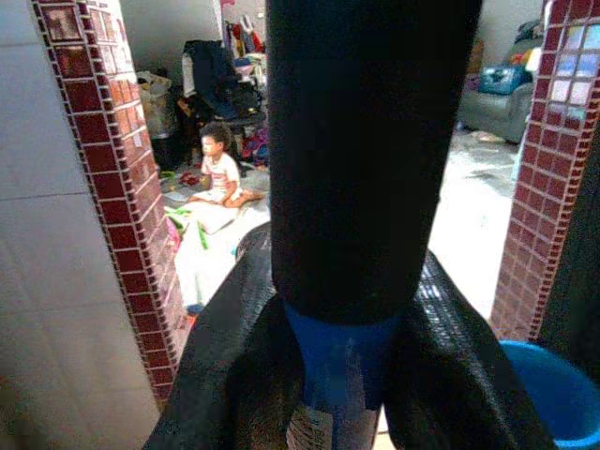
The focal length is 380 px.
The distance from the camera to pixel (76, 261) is 27.5 inches.
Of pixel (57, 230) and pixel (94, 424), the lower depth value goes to pixel (57, 230).
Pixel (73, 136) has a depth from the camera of 24.0 inches.
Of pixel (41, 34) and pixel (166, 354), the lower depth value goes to pixel (41, 34).
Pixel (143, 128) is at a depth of 29.1 inches.
